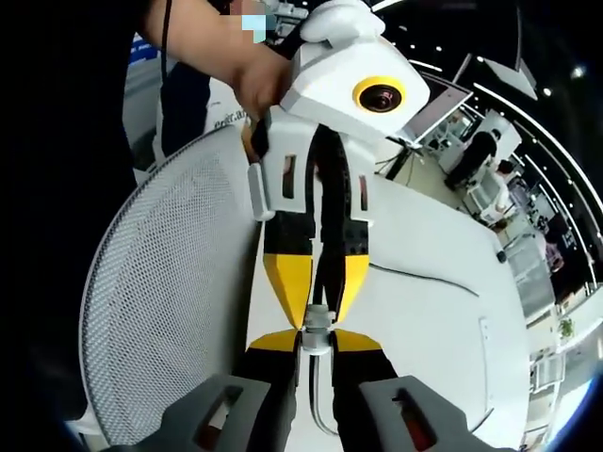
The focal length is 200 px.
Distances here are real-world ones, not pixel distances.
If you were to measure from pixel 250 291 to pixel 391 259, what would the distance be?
0.273 m

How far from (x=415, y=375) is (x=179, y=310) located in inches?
14.43

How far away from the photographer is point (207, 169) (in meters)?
0.210

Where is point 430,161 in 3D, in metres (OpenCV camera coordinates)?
(2.318, -1.393, 3.163)

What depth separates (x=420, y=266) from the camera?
0.393 metres

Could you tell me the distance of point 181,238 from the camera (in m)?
0.181

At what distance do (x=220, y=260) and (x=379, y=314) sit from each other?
258 mm

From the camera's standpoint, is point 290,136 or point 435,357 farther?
point 435,357

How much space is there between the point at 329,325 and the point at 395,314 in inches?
9.90

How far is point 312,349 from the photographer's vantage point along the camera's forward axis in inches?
4.12

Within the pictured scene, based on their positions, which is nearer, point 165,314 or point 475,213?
point 165,314

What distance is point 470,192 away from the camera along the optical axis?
1.969 m

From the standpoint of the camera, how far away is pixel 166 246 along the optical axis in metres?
0.161

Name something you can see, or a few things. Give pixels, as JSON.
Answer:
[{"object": "cable gland", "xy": [318, 320]}]

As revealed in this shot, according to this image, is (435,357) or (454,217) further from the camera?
(454,217)

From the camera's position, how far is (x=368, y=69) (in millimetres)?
63

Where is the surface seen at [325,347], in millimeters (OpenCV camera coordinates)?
(9, 68, 105)

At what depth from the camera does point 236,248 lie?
0.942 ft
